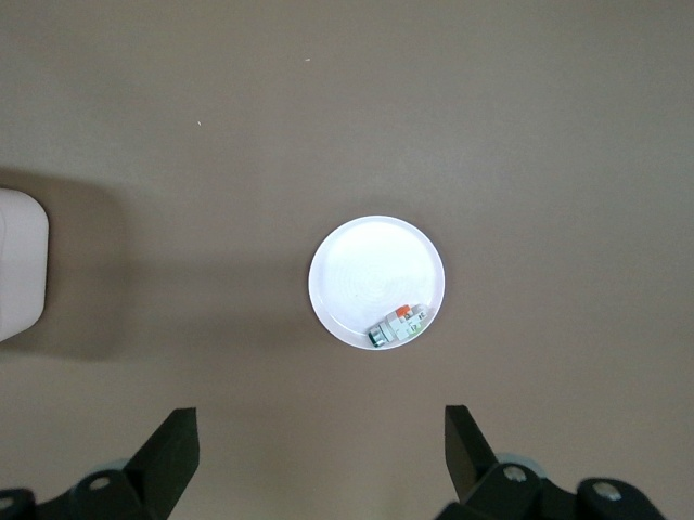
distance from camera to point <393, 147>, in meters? Around 0.563 m.
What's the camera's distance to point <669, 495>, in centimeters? Somewhere near 62.5 cm.
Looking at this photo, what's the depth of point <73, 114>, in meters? About 0.561 m.
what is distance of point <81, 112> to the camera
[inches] 22.1 in or so.
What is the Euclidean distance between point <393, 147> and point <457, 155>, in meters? 0.087 m
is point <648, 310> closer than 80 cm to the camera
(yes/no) yes
